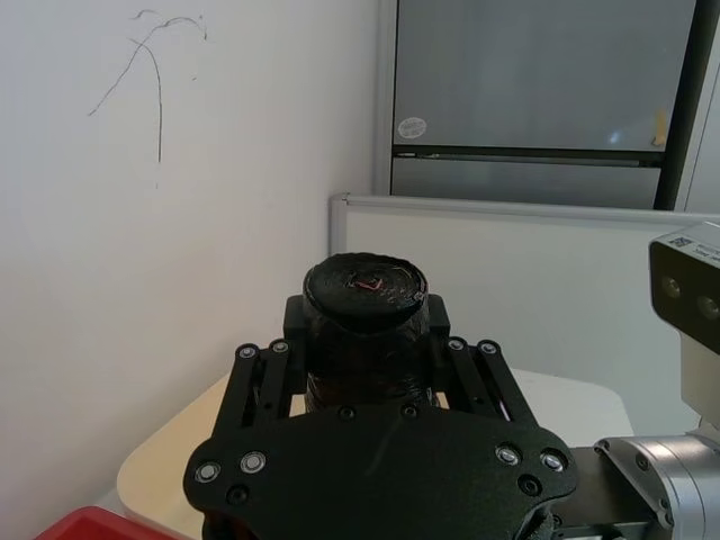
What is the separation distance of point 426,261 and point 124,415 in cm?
57.2

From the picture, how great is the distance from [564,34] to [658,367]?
75.7 cm

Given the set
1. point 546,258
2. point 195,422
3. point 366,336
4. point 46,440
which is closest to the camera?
point 366,336

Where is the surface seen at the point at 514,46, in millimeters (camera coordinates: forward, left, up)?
(1046, -371, 536)

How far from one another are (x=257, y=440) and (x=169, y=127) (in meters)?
0.42

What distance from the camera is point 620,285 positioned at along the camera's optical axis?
765mm

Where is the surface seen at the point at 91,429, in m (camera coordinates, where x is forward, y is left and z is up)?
(0.399, 0.243, -0.143)

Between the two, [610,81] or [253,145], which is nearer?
[253,145]

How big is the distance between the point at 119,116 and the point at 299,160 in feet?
1.22

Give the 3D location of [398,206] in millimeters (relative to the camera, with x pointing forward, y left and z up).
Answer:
(839, -75, 124)

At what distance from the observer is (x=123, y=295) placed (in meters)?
0.42

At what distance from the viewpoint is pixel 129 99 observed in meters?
0.40

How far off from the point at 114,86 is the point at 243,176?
0.22 metres

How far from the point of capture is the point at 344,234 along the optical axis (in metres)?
0.88

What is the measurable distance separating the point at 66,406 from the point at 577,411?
625 mm

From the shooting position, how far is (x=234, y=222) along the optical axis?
0.58 metres

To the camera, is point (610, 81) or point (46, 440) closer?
point (46, 440)

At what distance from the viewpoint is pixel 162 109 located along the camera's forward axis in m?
0.44

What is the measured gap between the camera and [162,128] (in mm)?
443

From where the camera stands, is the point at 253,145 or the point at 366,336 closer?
the point at 366,336

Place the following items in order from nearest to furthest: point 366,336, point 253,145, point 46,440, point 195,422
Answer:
point 366,336 → point 46,440 → point 195,422 → point 253,145

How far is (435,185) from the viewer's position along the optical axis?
3.807ft

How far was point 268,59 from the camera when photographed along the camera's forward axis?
2.005ft
